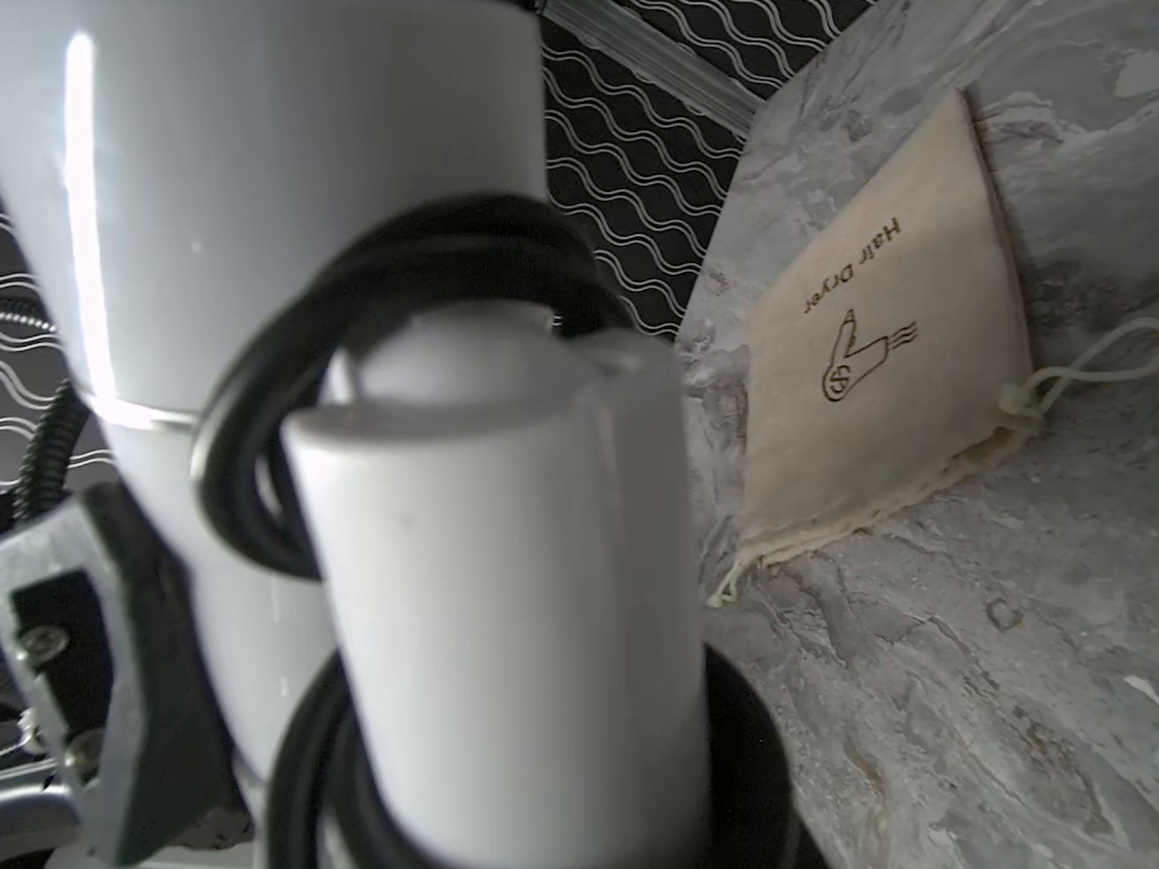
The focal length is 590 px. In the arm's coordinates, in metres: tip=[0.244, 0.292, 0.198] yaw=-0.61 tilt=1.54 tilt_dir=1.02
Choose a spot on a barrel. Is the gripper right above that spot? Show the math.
Barrel: at (243, 165)
Where the gripper would land: below the picture
Gap right in the picture ≈ 0.057 m
Gap up in the picture ≈ 0.003 m
Picture right, in the arm's axes = (cos(yaw), sin(yaw)) = (cos(-0.61), sin(-0.61)) = (0.820, -0.573)
Picture up, in the arm's axes = (-sin(yaw), cos(yaw)) = (0.573, 0.820)
Move = gap right × picture right + gap up × picture up = 0.057 × (0.820, -0.573) + 0.003 × (0.573, 0.820) = (0.048, -0.030) m
Goal = tip + move = (0.244, 0.292) + (0.048, -0.030) = (0.292, 0.262) m
Length of the move = √(0.048² + (-0.030)²) = 0.057 m
Lined up (within 0.02 m)? 0.057 ≥ 0.02, so no
